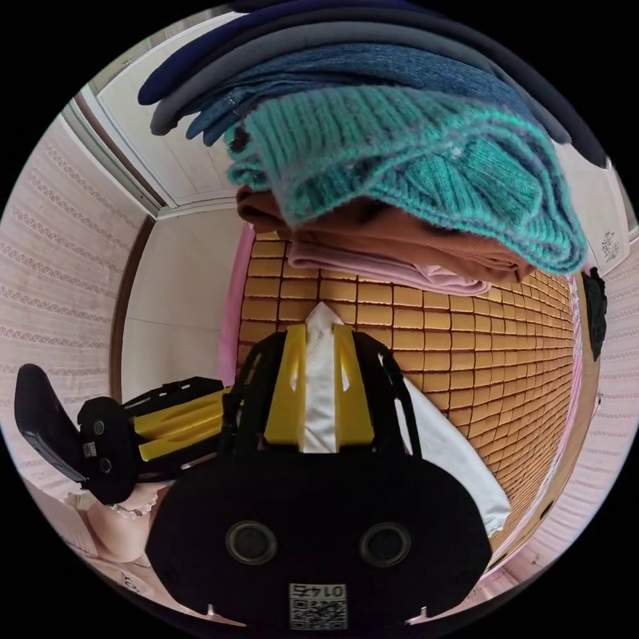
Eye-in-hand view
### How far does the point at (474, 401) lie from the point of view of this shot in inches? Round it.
6

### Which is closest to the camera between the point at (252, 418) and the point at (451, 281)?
point at (252, 418)

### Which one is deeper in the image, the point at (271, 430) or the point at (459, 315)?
point at (459, 315)

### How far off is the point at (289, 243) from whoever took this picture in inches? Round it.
6

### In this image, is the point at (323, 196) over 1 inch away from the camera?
yes

